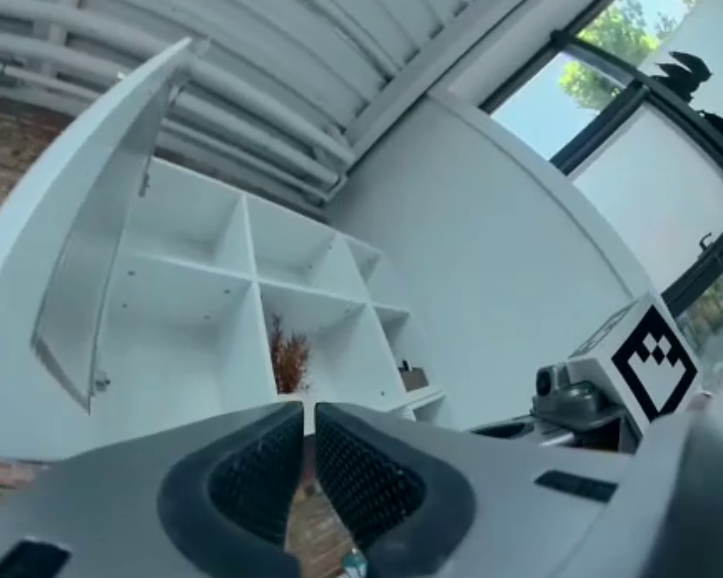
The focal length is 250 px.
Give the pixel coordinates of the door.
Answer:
[44, 291]

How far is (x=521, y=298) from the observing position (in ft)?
3.009

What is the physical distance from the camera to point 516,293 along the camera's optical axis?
3.069 feet

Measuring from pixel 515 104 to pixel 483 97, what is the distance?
235 mm

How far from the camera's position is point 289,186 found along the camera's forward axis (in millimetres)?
1544

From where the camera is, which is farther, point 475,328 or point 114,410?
point 475,328

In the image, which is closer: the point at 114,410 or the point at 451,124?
the point at 114,410

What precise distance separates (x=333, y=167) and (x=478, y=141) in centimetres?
83.3

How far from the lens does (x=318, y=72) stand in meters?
1.189

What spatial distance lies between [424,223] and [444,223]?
10.7cm

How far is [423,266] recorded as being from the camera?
3.987 ft

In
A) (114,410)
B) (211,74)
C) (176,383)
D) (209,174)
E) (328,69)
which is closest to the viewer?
(114,410)

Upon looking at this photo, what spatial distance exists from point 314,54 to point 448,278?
55.40 inches

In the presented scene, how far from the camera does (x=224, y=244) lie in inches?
25.69

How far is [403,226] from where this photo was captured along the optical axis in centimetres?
132.9

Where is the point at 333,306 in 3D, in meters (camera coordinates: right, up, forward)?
(-0.082, -0.052, 0.734)

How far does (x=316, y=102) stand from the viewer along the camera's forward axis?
134.2 centimetres

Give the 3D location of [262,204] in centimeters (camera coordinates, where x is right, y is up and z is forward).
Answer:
(-29.3, 25.9, 70.0)
